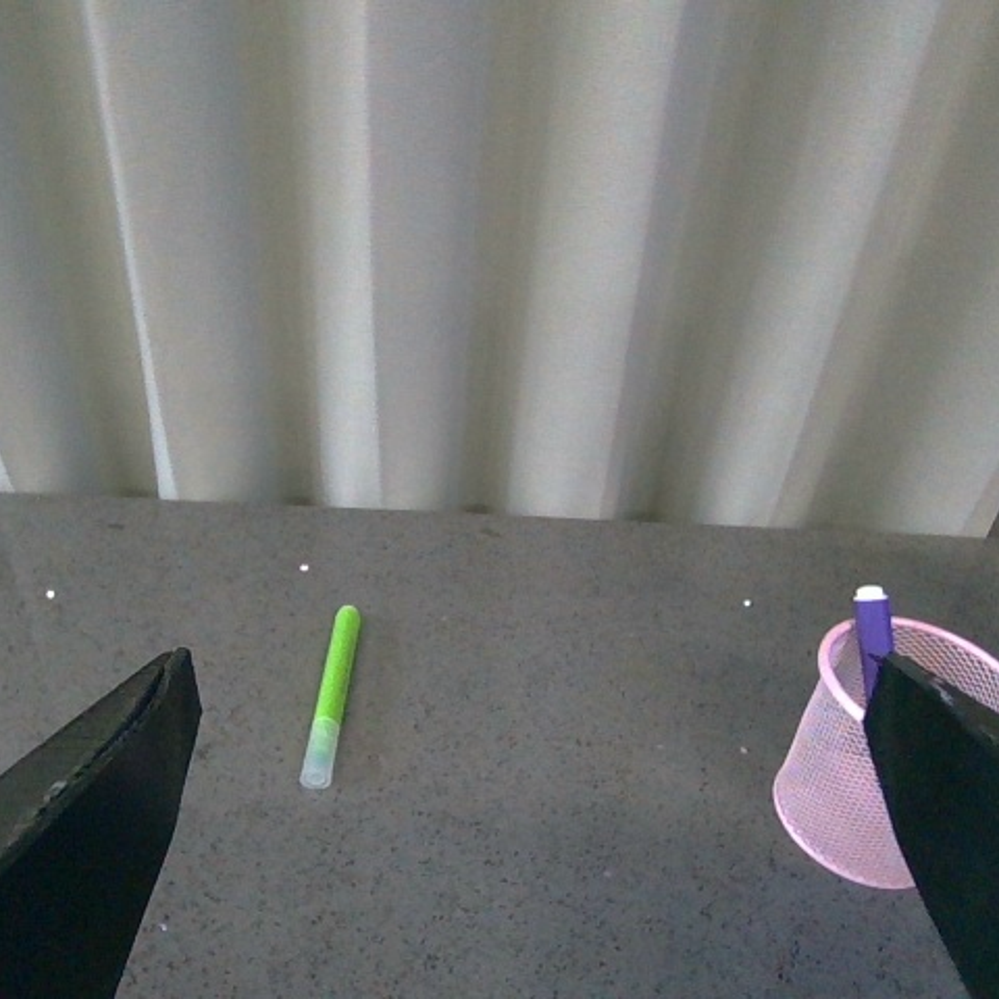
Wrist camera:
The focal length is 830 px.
Compared with the jaws, the purple pen is off to the right.
The along-axis distance from the fingertips to the purple pen works out to 23.1 cm.
